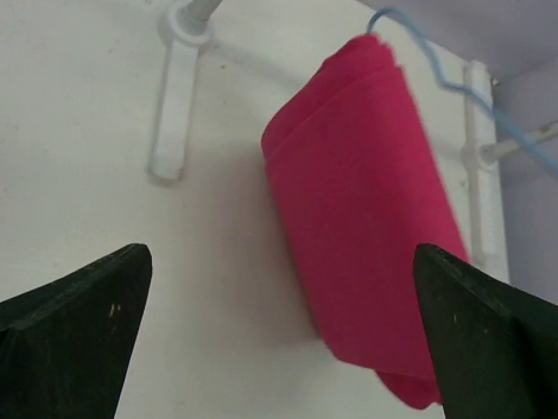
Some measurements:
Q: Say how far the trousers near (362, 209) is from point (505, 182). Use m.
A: about 0.610 metres
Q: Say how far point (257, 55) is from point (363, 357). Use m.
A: about 0.381 metres
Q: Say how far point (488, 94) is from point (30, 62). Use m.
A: about 0.742 metres
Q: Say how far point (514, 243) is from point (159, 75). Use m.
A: about 0.653 metres
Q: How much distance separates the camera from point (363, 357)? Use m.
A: about 0.401 metres
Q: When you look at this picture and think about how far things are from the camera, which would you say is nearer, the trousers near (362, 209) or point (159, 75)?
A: the trousers near (362, 209)
